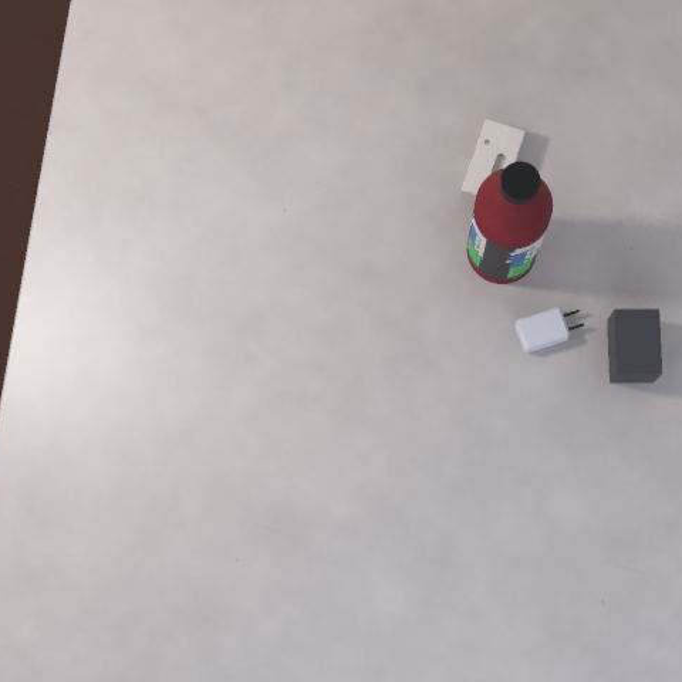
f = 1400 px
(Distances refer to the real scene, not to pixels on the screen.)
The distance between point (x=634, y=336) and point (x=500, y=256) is 13.6 cm.
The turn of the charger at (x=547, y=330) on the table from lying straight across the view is 17 deg.
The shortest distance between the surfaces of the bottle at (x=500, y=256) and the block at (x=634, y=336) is 8.0 cm.
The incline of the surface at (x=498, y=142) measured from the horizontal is 0 deg.
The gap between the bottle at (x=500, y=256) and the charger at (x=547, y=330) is 3.5 cm.
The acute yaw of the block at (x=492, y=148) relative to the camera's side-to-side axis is 71 deg.
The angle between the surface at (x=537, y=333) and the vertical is 90 deg.
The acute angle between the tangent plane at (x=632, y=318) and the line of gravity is 90 deg.
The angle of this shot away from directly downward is 12 deg.
